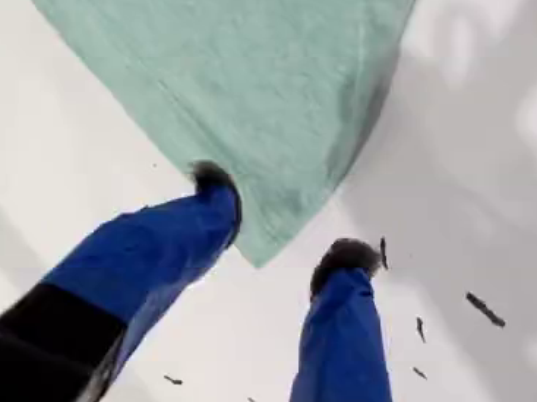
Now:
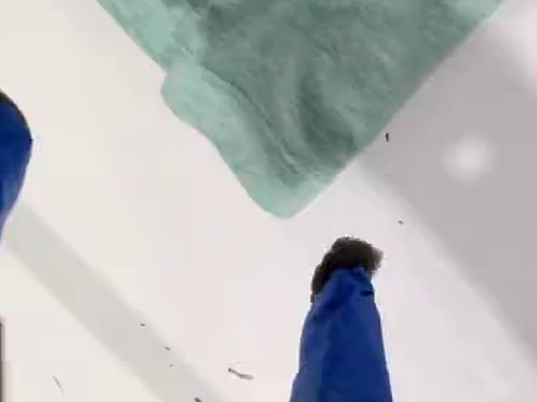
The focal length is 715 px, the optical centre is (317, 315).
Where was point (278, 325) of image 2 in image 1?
[197, 325]
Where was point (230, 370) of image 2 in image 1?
[165, 377]
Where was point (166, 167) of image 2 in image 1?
[116, 193]
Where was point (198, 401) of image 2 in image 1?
out of view
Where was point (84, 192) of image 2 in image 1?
[64, 223]
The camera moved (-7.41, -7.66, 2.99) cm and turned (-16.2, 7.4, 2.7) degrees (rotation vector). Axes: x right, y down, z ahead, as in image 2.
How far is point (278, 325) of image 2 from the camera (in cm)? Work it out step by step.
In image 1: (197, 325)
Lens distortion: small
Without the rotation = (197, 325) rotated by (16.2, -7.4, -2.7) degrees = (88, 123)
Shift in y = 123 - 325 = -202 px
Pixels from centre = 123 - 315 = -192 px
Depth = (focal length · move down - pixels from centre · move ahead) / shift = (715 · (-7.66) - (-192) · 2.99) / (-202) = (-5476.9 - (-574.08)) / (-202) = -4902.82 / (-202) = 24.3 cm
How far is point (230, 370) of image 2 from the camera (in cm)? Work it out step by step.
In image 1: (165, 377)
Lens distortion: small
Without the rotation = (165, 377) rotated by (16.2, -7.4, -2.7) degrees = (60, 181)
Shift in y = 181 - 370 = -189 px
Pixels from centre = 181 - 315 = -134 px
Depth = (focal length · move down - pixels from centre · move ahead) / shift = (715 · (-7.66) - (-134) · 2.99) / (-189) = (-5476.9 - (-400.66)) / (-189) = -5076.24 / (-189) = 26.9 cm
